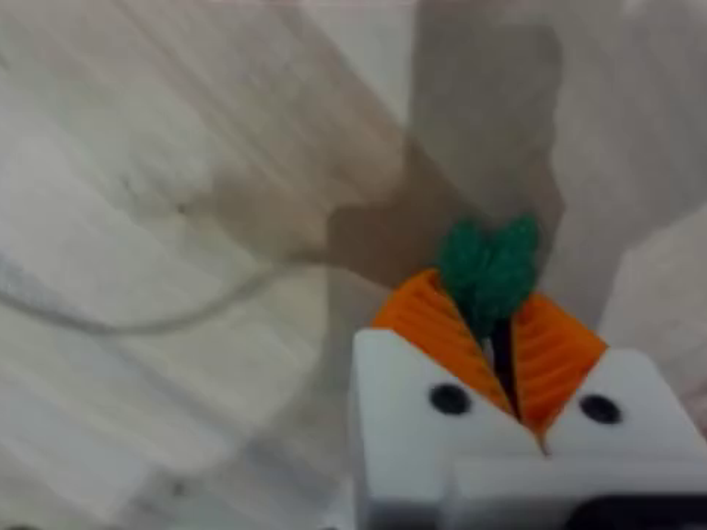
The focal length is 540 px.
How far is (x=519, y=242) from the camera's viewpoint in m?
0.193

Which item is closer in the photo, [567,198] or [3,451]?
[567,198]

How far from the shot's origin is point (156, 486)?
264mm

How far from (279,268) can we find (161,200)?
47mm

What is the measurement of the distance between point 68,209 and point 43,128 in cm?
2.9

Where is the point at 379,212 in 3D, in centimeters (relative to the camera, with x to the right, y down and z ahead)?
(0.9, -1.8, 18.6)

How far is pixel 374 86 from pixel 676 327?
0.154 meters

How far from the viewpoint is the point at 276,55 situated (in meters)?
0.157

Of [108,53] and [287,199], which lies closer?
[108,53]

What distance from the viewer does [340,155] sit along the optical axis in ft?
0.573

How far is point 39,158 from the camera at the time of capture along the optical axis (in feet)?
0.565

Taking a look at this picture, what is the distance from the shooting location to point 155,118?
16.6cm

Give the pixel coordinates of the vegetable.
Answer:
(491, 265)

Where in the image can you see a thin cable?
(16, 280)

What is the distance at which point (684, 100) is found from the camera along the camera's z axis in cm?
16.9

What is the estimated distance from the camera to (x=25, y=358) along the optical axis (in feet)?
0.716

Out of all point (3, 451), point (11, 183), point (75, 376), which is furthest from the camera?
point (3, 451)

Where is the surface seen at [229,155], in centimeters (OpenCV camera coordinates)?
(-4.1, -3.6, 17.4)

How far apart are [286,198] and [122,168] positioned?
0.054m
